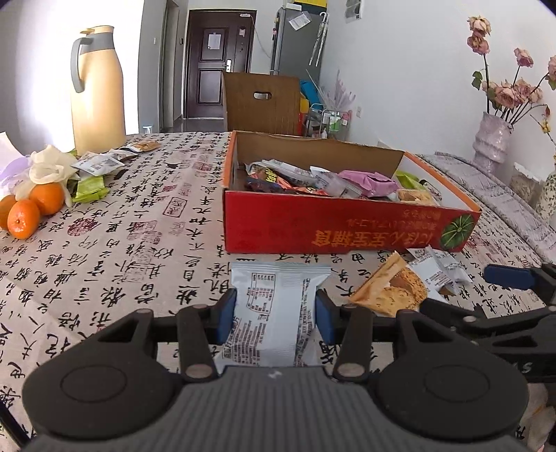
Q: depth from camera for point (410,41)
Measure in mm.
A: That's 1058 millimetres.
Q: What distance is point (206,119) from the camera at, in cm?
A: The depth is 407.9 centimetres.
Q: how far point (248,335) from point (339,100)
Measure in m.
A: approx 2.458 metres
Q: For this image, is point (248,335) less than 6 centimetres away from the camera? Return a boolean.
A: false
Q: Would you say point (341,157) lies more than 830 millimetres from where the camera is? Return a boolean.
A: false
